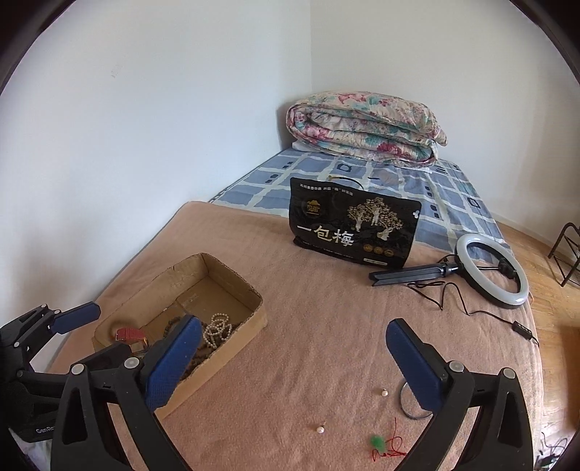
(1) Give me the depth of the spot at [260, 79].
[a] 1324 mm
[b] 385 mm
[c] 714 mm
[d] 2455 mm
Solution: c
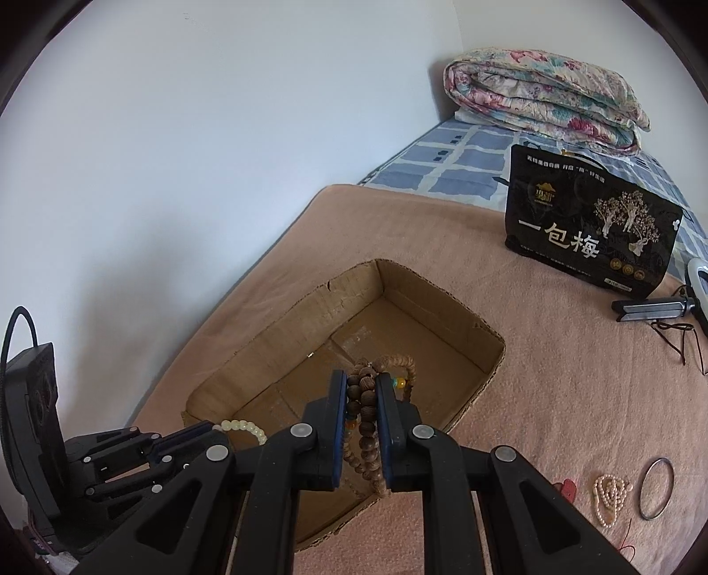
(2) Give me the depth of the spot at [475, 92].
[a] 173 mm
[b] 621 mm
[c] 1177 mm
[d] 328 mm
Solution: b
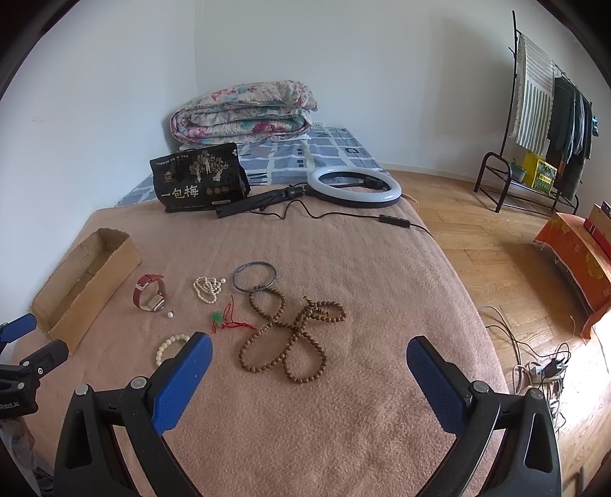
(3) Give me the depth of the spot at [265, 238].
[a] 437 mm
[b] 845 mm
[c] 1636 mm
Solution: a
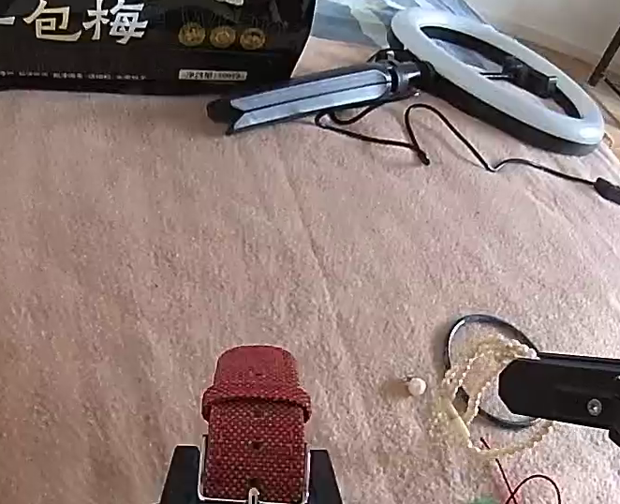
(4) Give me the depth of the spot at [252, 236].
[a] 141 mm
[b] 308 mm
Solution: b
